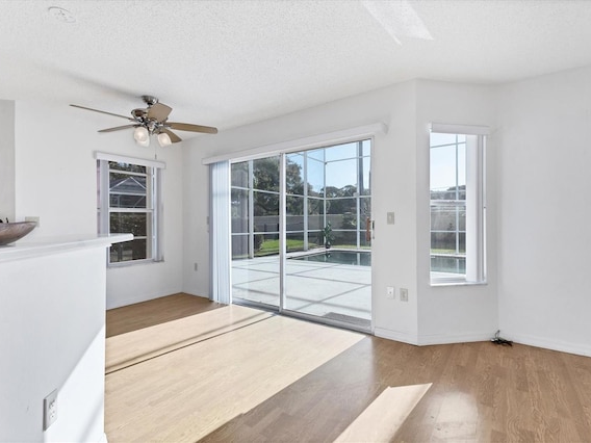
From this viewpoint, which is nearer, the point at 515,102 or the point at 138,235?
the point at 515,102

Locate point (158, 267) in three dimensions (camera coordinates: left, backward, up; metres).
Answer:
(2.23, -5.08, -0.75)

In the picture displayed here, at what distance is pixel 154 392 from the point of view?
2.32m

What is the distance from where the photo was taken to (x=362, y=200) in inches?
140

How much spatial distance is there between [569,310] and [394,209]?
186cm

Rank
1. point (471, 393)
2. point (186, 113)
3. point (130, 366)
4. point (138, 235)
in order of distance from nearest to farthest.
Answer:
point (471, 393) → point (130, 366) → point (186, 113) → point (138, 235)

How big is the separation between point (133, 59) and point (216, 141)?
7.48ft

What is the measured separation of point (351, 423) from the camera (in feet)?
6.31

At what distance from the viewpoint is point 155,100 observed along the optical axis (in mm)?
3534

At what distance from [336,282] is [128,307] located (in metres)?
3.05

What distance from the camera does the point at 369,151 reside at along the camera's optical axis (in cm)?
346

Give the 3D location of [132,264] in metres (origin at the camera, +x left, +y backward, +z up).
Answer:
(2.50, -4.79, -0.66)

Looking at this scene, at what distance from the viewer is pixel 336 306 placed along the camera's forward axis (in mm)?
3962

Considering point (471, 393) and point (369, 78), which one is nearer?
point (471, 393)

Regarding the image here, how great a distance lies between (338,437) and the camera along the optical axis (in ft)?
5.93

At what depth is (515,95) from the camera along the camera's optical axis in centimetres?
312

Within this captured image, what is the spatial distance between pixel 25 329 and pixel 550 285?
3.95m

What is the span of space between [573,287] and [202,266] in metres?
4.75

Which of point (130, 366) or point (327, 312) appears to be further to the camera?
point (327, 312)

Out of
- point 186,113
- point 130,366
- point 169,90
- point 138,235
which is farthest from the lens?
point 138,235

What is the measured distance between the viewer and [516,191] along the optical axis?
10.2ft

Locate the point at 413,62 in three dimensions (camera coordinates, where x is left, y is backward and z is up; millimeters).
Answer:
(-1066, -2762, 1430)

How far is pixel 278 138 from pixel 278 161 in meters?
0.32
